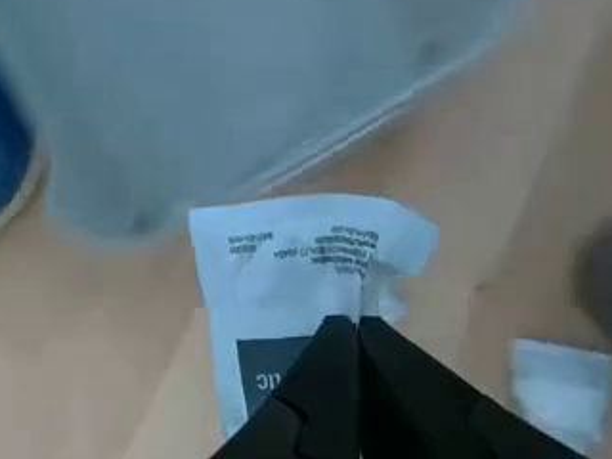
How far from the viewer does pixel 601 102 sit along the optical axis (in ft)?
0.78

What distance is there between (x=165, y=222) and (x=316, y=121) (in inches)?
2.71

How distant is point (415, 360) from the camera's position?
86 millimetres

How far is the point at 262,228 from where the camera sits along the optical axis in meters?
0.12

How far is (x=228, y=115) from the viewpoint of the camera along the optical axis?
0.781ft

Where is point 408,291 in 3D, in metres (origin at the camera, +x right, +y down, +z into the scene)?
(0.038, 0.023, 0.231)

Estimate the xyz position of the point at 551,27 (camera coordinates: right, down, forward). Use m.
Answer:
(0.095, -0.078, 0.242)

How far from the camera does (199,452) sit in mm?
225

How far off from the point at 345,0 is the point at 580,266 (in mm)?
135

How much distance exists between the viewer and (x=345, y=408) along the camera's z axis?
7.2 centimetres

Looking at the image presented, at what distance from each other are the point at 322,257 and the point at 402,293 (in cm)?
11.4

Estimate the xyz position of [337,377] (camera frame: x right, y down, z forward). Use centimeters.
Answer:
(0.4, 1.9, 8.0)

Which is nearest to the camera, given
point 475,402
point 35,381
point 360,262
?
point 475,402

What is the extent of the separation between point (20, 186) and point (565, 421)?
0.21 meters

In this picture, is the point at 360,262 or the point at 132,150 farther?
the point at 132,150

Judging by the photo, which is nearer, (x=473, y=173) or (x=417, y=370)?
(x=417, y=370)

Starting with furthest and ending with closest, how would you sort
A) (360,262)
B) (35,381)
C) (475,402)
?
(35,381) > (360,262) > (475,402)

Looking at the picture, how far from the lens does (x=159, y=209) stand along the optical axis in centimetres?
23.3

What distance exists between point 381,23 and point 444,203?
7.4 cm

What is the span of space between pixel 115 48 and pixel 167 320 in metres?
0.11

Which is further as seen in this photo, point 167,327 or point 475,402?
point 167,327

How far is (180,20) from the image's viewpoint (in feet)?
0.80

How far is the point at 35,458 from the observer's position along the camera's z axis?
22.5 cm
